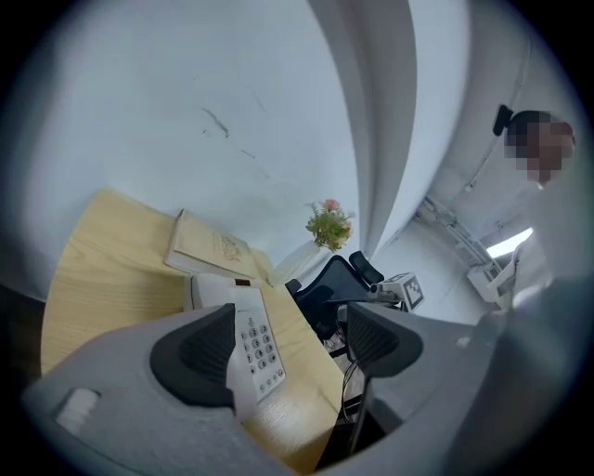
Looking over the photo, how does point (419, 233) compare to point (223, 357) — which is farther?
point (419, 233)

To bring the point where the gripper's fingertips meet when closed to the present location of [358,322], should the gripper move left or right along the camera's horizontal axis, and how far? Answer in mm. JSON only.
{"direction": "right", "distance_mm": 27}

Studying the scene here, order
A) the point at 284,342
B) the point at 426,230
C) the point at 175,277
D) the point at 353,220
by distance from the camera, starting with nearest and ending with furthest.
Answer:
the point at 175,277, the point at 284,342, the point at 353,220, the point at 426,230

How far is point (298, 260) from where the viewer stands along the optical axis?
459mm

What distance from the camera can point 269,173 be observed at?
39.6 cm

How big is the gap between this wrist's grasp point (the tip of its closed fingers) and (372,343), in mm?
64

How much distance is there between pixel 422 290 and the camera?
211mm

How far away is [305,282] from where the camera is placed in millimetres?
1323

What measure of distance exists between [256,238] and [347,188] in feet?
1.680

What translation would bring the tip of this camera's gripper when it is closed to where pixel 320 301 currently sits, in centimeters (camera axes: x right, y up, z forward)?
(18.9, -46.8, 94.4)

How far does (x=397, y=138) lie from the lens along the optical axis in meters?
0.430

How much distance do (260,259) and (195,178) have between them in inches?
14.64

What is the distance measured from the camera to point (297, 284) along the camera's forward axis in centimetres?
89.7

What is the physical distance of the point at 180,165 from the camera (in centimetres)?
24.3

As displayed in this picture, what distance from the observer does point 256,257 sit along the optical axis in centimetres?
53.9

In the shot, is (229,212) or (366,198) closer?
(229,212)

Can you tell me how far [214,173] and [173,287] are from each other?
27.4cm

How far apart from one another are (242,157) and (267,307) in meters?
0.421

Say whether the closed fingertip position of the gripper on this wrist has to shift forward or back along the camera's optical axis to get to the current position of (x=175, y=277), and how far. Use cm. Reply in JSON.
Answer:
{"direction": "forward", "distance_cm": 10.2}

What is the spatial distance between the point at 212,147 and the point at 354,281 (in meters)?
1.228

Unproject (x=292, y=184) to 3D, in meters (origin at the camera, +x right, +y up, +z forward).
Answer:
(-0.012, 0.183, 0.474)

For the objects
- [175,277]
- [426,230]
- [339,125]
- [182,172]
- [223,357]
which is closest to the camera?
[223,357]

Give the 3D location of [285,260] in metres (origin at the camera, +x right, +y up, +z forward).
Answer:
(-0.038, -0.086, 0.490)

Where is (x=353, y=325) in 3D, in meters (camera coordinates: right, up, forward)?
(0.034, -0.053, 0.072)

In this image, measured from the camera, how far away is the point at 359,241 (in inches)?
60.47

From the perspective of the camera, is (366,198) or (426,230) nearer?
(366,198)

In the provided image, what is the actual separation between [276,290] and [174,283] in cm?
34.1
